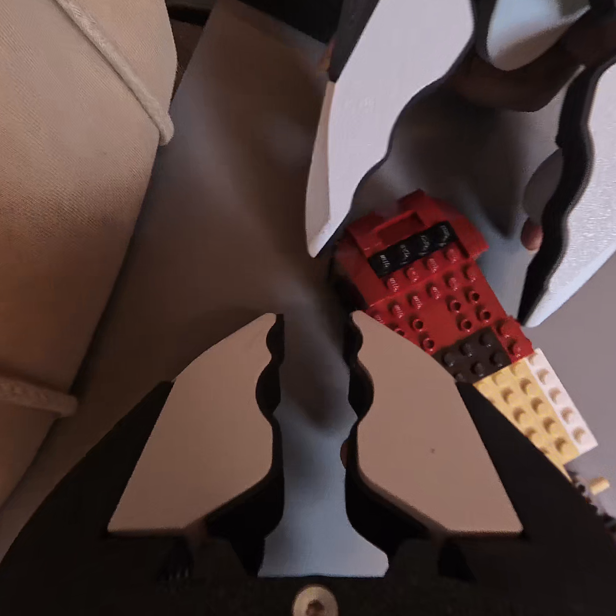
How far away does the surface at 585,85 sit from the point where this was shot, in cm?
11.5 centimeters

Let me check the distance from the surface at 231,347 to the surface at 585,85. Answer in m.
0.126 meters

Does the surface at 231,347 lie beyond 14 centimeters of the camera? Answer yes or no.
No

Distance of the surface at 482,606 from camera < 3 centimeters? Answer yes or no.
No

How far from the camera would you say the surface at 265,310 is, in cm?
17.1 centimeters

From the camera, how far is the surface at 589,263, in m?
0.128 meters

